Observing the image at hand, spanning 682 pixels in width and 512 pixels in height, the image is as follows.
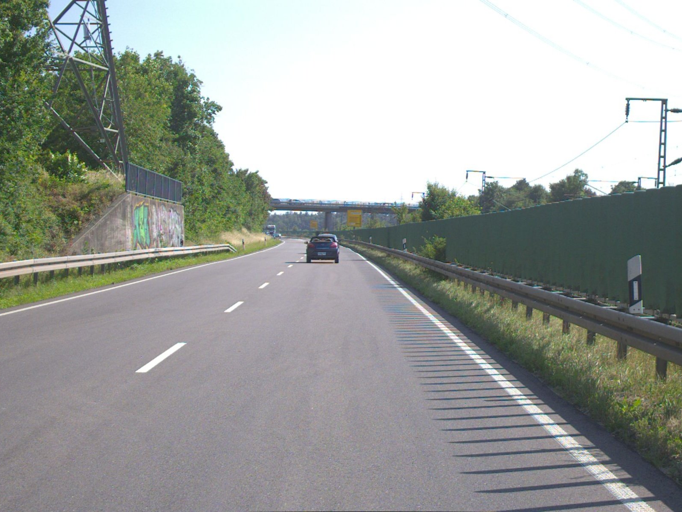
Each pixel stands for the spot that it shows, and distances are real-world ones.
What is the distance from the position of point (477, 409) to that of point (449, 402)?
35 centimetres

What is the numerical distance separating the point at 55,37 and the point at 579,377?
3654 cm

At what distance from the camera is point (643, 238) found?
15632mm

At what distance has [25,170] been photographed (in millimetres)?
43579

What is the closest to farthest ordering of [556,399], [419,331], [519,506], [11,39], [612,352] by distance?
1. [519,506]
2. [556,399]
3. [612,352]
4. [419,331]
5. [11,39]

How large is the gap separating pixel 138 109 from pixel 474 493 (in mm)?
59771

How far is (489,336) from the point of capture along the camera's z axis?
858 inches

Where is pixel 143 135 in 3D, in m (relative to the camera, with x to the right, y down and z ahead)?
(-9.04, -5.46, 67.09)

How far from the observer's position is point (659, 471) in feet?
31.7

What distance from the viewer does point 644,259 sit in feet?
51.3

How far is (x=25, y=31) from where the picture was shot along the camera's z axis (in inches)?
1920

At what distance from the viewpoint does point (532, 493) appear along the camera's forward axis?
8.79 m

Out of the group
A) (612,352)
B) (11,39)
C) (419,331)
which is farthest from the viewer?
(11,39)

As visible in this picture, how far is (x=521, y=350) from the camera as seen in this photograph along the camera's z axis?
18.7 meters

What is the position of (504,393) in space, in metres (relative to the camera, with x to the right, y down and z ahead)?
(1.58, 1.32, 14.13)

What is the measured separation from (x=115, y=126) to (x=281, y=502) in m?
55.9

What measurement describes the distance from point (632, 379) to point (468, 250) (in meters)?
24.1

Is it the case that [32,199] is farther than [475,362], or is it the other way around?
[32,199]

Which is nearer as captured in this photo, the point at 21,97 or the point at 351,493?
the point at 351,493

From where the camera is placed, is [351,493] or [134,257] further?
[134,257]

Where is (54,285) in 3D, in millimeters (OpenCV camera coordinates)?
(-6750, 687, 34475)

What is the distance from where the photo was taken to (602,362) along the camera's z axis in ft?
51.8

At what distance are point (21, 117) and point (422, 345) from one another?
29.2 m
